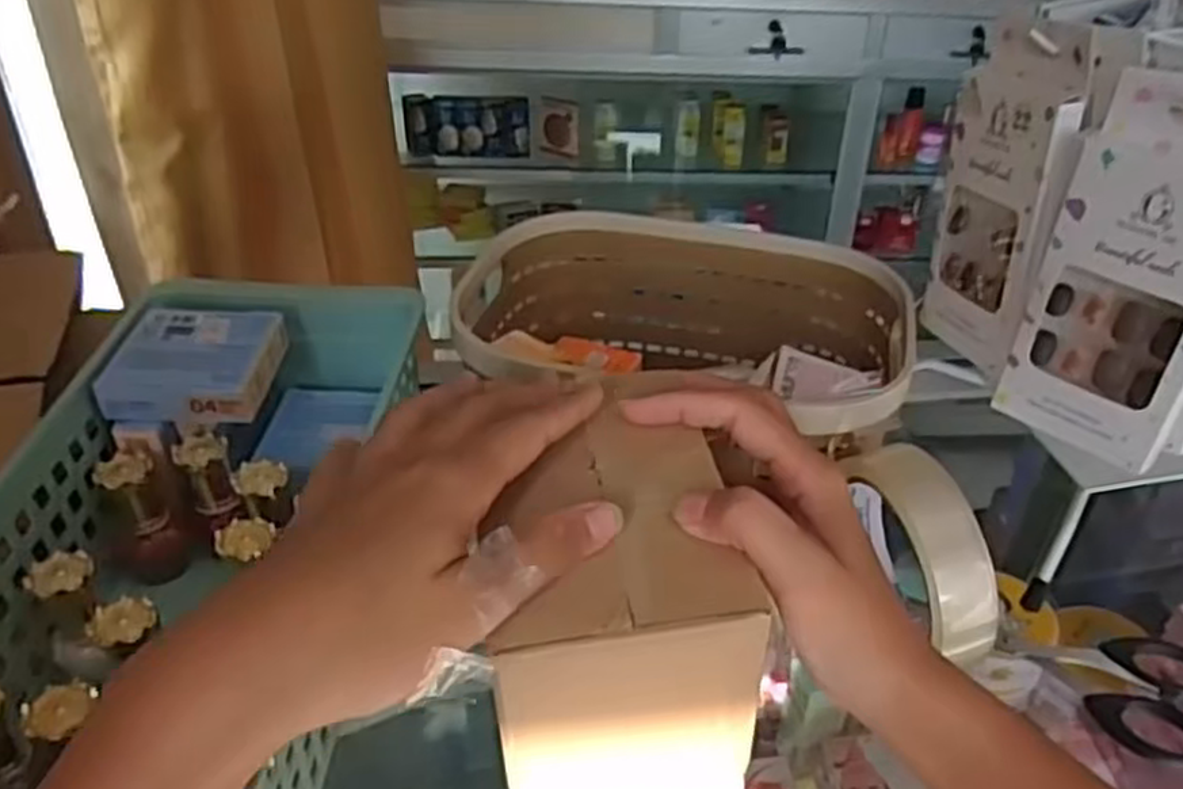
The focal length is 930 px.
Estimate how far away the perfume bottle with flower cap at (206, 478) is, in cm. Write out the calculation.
Endpoints: (193, 424), (217, 528)
Physical size ≈ 4.9 cm
Size in the image = √((217 − 193)² + (528 − 424)²) = 107 px
Depth = focal length × physical size ÷ size in the image = 930 × 4.9 ÷ 107 = 42.6 cm
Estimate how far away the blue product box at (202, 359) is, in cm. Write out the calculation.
Endpoints: (99, 373), (278, 372)
Physical size ≈ 8.3 cm
Size in the image = √((278 − 99)² + (373 − 372)²) = 179 px
Depth = focal length × physical size ÷ size in the image = 930 × 8.3 ÷ 179 = 43.1 cm
